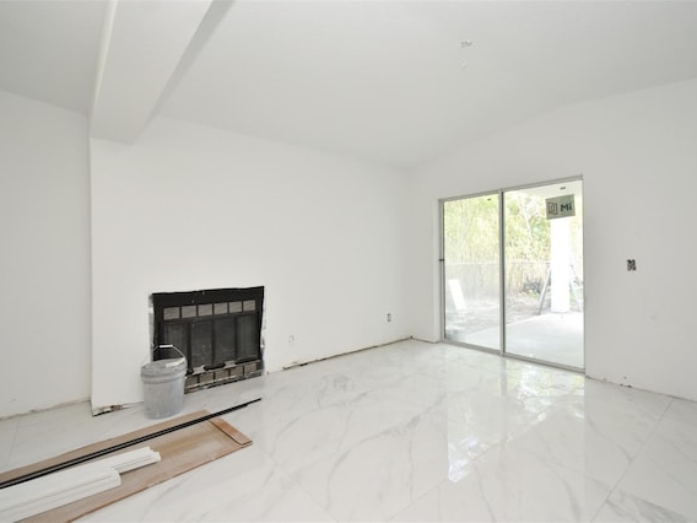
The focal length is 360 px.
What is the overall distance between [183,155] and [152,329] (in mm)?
1737

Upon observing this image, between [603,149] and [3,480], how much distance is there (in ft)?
18.1

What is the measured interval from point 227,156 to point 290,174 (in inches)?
29.9

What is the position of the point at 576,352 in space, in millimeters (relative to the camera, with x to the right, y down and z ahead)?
(2624, 1052, 4044)

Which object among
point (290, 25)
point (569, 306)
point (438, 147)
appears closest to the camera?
point (290, 25)

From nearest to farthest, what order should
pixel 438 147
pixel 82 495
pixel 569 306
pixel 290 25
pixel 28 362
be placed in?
pixel 82 495
pixel 290 25
pixel 28 362
pixel 569 306
pixel 438 147

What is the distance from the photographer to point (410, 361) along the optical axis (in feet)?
14.7

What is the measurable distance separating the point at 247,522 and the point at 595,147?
436 cm

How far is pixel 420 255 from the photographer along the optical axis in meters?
5.46

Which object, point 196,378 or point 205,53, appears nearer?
point 205,53

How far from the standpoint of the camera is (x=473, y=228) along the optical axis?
4.99 meters

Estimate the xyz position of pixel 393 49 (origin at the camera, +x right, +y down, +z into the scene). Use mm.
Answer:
(359, -1685, 2839)

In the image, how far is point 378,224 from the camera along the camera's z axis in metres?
5.35

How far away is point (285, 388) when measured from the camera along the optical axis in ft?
12.0

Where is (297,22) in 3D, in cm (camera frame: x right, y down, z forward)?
(-35, -166, 250)

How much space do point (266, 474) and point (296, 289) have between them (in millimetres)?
2411

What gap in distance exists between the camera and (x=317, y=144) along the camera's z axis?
4.48 m

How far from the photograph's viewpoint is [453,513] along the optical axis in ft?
6.03

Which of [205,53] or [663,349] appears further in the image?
[663,349]

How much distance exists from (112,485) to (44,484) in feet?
1.17

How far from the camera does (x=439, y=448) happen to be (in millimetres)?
2450

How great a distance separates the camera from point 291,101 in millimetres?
3501

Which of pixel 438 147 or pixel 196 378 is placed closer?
pixel 196 378
